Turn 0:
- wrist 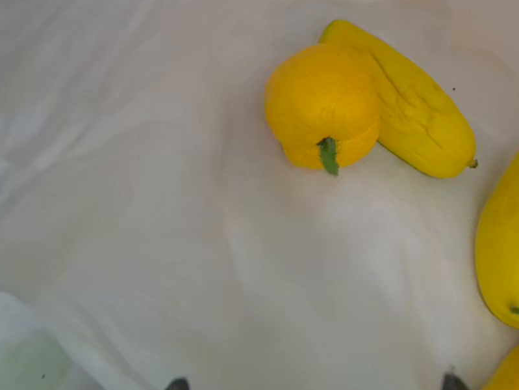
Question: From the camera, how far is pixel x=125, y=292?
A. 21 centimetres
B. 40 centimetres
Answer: A

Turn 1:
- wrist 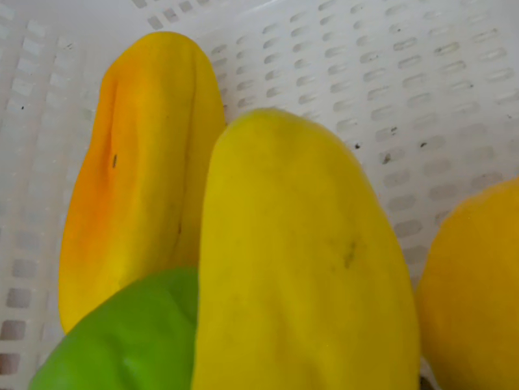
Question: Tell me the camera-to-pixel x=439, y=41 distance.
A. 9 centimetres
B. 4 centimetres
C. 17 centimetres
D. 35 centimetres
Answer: C

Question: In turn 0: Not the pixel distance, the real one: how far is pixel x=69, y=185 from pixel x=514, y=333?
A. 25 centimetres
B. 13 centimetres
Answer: A

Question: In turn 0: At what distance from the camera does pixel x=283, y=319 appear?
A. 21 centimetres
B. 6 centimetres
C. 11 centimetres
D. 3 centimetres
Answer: A

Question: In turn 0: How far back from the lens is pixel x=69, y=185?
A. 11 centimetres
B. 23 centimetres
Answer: B

